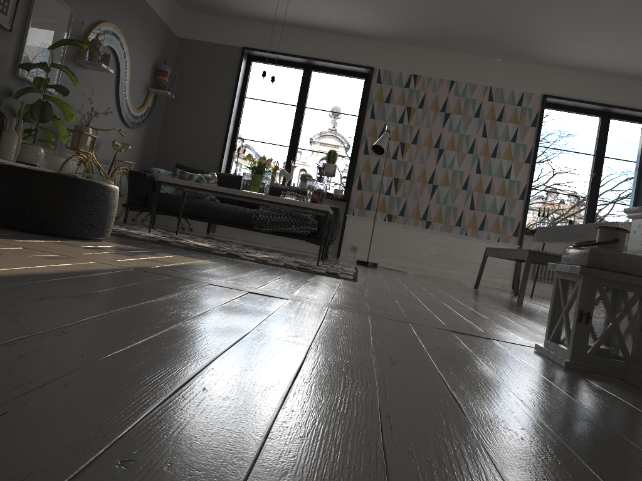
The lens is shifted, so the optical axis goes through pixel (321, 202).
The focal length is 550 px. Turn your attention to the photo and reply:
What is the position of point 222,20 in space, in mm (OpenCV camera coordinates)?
(-1376, -2542, 7727)

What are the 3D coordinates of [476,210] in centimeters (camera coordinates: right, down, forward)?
(205, 10, 731)

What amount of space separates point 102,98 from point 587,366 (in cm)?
557

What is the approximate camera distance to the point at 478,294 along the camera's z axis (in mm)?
5017

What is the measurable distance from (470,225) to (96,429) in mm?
7014

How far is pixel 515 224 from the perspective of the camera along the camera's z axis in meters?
7.26

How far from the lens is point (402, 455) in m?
0.75

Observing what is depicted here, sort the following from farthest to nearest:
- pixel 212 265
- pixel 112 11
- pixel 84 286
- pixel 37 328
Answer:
pixel 112 11
pixel 212 265
pixel 84 286
pixel 37 328

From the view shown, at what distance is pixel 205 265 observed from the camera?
292 centimetres

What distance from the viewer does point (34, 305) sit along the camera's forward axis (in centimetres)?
123

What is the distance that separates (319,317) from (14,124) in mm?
3480

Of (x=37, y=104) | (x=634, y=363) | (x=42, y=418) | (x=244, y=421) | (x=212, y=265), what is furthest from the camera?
(x=37, y=104)

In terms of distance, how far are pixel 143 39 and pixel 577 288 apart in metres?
6.18

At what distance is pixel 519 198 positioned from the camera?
23.9 feet

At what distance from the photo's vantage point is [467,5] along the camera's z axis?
19.7 ft

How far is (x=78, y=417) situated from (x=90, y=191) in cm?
260

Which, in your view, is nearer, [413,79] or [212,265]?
[212,265]

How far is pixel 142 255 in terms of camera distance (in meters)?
2.82

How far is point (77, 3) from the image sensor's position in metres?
5.21

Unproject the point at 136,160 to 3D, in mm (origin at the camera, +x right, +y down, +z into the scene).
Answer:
(-2371, -548, 7123)

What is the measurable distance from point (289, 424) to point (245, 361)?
0.32 metres

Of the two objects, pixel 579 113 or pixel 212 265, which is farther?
pixel 579 113

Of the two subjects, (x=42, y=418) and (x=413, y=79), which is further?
(x=413, y=79)
